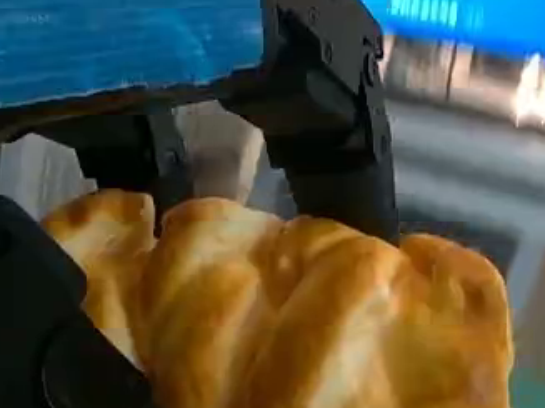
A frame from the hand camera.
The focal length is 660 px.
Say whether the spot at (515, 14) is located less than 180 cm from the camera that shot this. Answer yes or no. Yes.
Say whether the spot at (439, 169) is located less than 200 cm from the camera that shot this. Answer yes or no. Yes.
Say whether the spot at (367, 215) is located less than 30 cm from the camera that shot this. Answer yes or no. Yes.
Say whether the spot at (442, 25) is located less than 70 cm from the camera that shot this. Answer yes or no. No.
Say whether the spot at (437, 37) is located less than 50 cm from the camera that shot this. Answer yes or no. No.
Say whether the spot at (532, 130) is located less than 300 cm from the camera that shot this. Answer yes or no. Yes.
